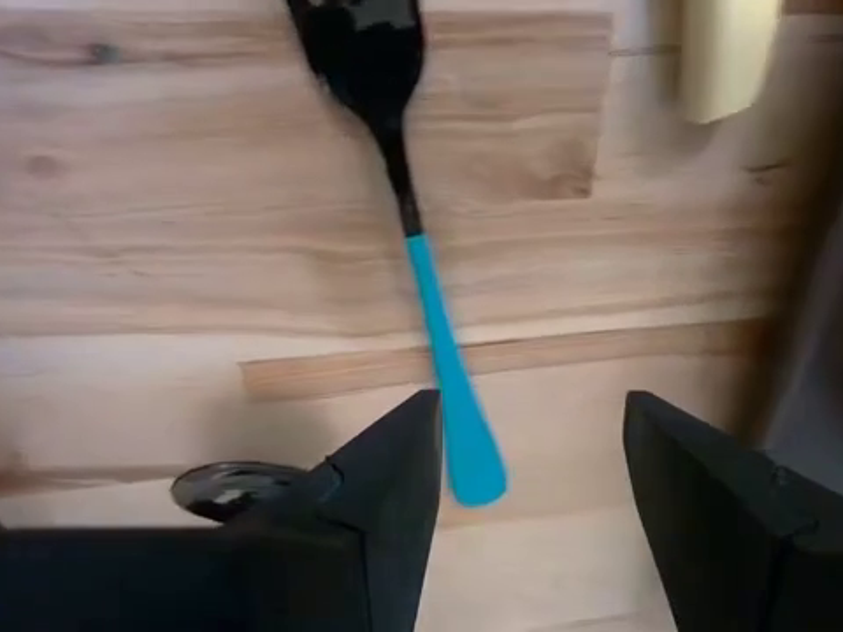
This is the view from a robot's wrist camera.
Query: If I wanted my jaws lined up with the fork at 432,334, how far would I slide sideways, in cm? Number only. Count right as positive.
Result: -2.6
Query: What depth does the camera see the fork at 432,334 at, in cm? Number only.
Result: 16.5
